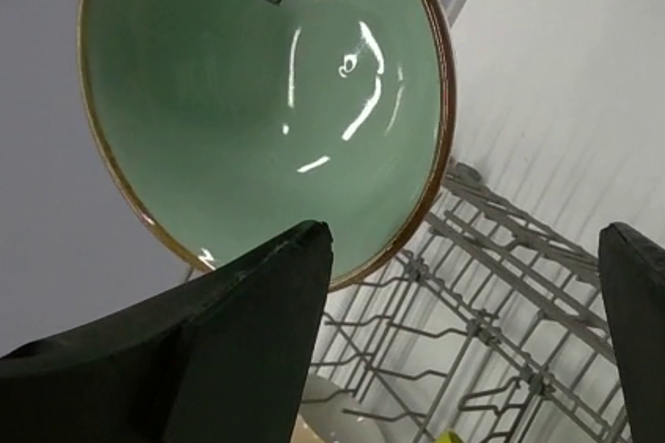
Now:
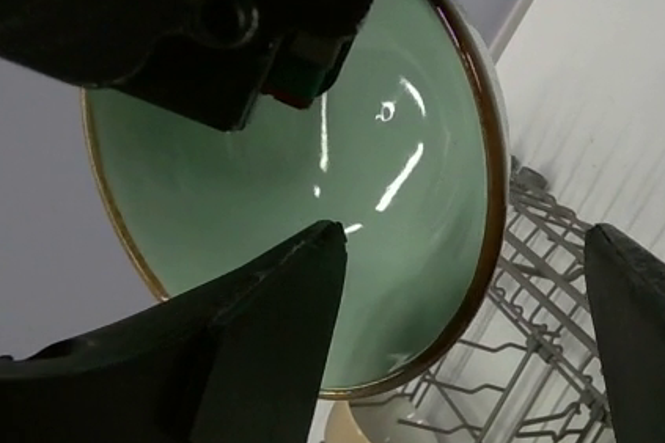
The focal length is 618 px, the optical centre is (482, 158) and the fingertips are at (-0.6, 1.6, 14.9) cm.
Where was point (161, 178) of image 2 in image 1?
[147, 111]
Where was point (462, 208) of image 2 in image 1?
[412, 151]
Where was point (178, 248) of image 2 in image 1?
[162, 175]
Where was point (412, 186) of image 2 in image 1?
[369, 127]
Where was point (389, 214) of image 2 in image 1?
[349, 147]
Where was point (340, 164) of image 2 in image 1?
[306, 107]
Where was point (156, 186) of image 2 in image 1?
[143, 117]
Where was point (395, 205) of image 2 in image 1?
[354, 141]
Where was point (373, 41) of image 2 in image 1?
out of view
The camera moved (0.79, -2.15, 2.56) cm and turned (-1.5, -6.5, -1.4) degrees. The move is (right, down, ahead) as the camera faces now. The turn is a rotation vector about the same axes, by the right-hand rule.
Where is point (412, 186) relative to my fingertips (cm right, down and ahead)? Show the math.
In image 1: (369, 127)
Lens distortion: small
With the camera's turn undone = (369, 127) rotated by (1.5, 6.5, 1.4) degrees = (441, 109)
Disparity in y = 109 - 186 = -77 px
Pixels from centre = 109 - 158 = -49 px
Depth = (focal length · move down - pixels from centre · move ahead) / disparity = (618 · (-2.15) - (-49) · 2.56) / (-77) = (-1328.7 - (-125.44)) / (-77) = -1203.26 / (-77) = 15.6 cm
Right of the camera = (x - centre x) · depth / focal length = (412 - 482) · 15.6 / 618 = -1.8 cm
Down from the camera = (y - centre y) · depth / focal length = (186 - 158) · 15.6 / 618 = 0.7 cm
Offset = (right, down, depth) - fingertips = (-1.8, 0.7, 15.6) - (-0.6, 1.6, 14.9) = (-1.2, -0.9, 0.7) cm
Between the fingers? maybe
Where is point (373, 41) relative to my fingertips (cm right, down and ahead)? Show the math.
In image 1: out of view, so can't triangulate
Depth ≈ 15.9 cm
Right of the camera = (x - centre x) · depth / focal length = (373 - 482) · 15.9 / 618 = -2.8 cm
Down from the camera = (y - centre y) · depth / focal length = (41 - 158) · 15.9 / 618 = -3.0 cm
Offset = (right, down, depth) - fingertips = (-2.8, -3.0, 15.9) - (-0.6, 1.6, 14.9) = (-2.2, -4.6, 1.0) cm
Between the fingers? no
